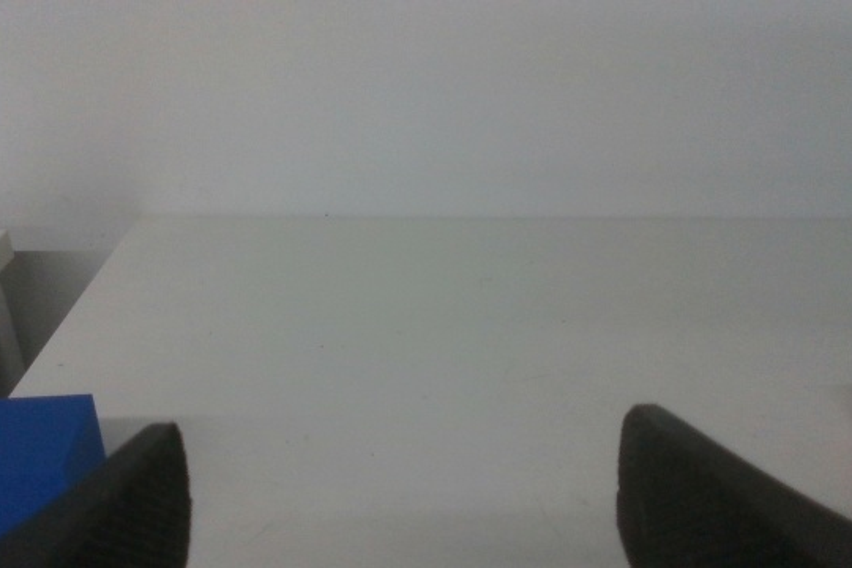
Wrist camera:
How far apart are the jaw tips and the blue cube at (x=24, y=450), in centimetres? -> 24.3 centimetres
